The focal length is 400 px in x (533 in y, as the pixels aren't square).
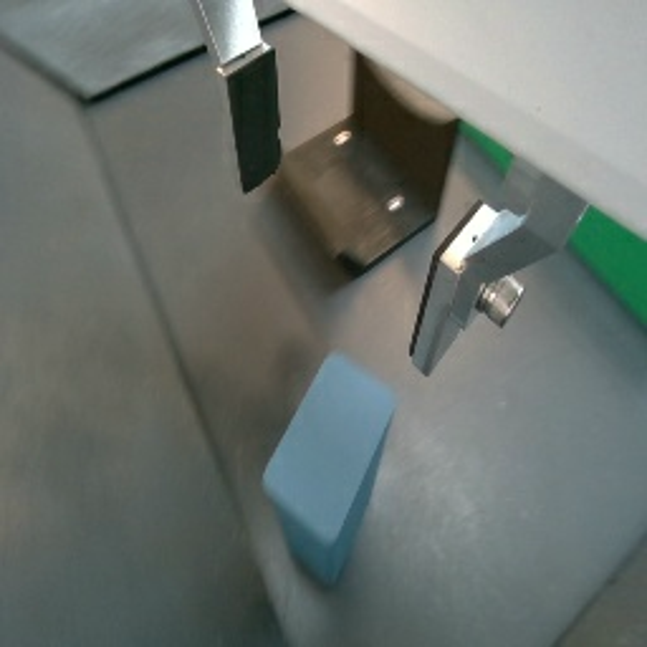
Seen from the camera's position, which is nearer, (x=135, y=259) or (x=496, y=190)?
(x=135, y=259)

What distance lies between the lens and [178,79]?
0.422 meters

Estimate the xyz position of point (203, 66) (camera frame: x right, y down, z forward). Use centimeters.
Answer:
(-12.4, -21.1, 43.0)

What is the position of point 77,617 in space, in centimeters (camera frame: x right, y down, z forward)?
(-9.4, 8.7, 15.3)

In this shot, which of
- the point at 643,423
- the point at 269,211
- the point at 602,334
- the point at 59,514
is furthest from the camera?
the point at 269,211

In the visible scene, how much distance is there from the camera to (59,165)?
0.316 m

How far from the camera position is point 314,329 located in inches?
11.35

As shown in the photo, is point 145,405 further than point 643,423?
No

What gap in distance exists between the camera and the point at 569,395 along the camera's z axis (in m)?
0.261

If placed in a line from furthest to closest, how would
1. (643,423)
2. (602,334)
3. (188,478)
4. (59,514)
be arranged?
(602,334)
(643,423)
(188,478)
(59,514)

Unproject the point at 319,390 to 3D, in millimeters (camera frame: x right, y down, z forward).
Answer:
(1, 20, 159)

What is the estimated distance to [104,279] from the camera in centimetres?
27.3

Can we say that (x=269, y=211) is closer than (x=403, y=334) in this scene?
No

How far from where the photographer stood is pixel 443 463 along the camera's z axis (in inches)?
9.66

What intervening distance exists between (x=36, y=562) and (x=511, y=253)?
18.8 centimetres

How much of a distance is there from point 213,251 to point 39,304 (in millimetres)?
127

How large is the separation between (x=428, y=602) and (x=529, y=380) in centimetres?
13.1

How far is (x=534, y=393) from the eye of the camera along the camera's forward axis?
26.3 centimetres

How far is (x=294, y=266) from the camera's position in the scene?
313mm

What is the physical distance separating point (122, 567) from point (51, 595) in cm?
2.7

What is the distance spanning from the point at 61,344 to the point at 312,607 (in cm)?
17.8

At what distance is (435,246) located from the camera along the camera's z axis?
31.7cm

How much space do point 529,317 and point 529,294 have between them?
0.016 m
